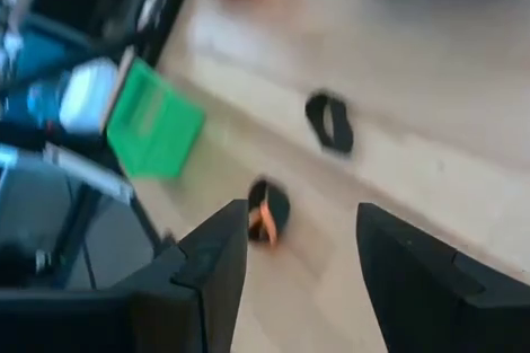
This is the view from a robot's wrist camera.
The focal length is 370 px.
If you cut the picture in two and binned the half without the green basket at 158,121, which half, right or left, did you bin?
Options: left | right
right
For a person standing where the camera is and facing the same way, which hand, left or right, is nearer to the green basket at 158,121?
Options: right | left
left
